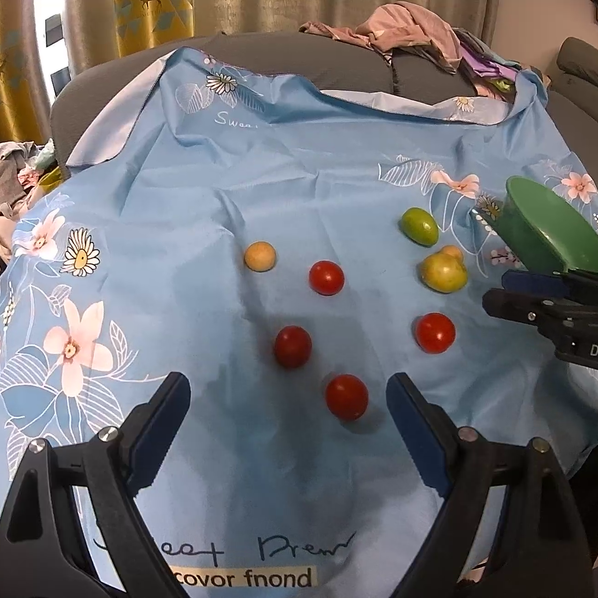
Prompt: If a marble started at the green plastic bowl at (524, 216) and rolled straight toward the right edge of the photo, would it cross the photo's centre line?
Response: no

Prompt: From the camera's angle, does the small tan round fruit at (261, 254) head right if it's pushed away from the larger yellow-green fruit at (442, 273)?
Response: no

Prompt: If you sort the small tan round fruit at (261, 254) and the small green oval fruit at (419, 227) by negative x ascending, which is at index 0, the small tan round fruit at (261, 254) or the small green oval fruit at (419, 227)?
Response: the small green oval fruit

